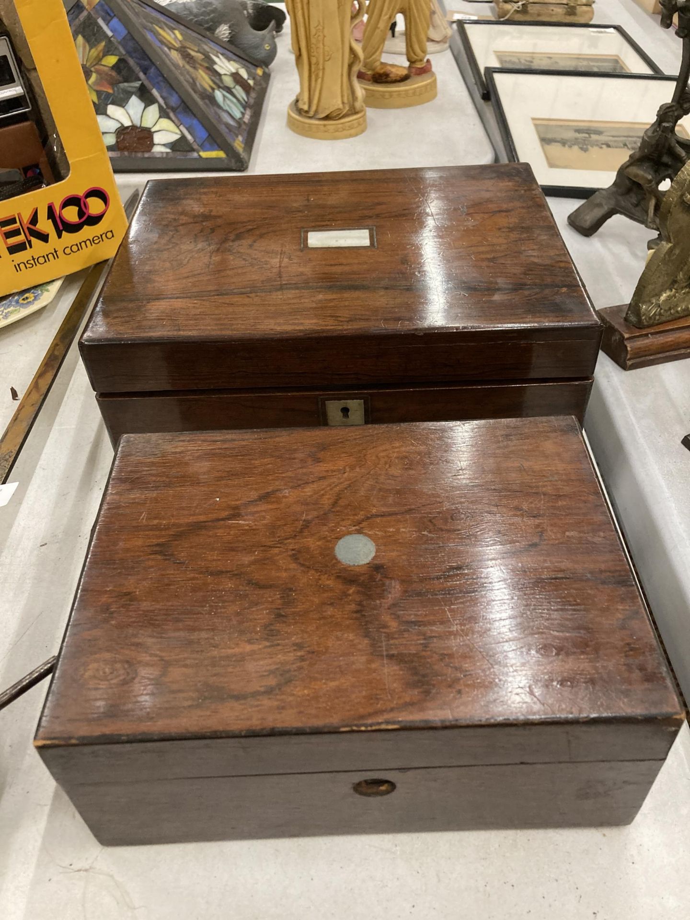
**Please, the length of the wooden jewellery box near (358, 637)? (in centimeters) Reply in plain English.**
29.3 cm.

**How long does the dark wooden box side near (363, 749) measure from end to end? (in centimeters) Reply in plain English.**
It measures roughly 30.2 cm.

**How far is the dark wooden box side near (363, 749) away from the wooden jewellery box near (358, 637)? (in centimeters) Reply in plain English.**
roughly 5.3 cm

**If I'm looking through this camera, how far away is the dark wooden box side near (363, 749)? (in centimeters) Reply in plain English.**
The depth is 53.7 cm.

**How far is the wooden jewellery box near (358, 637) from me, looking through this camera? (in centimeters) Reply in plain English.**
55.0 cm, roughly.

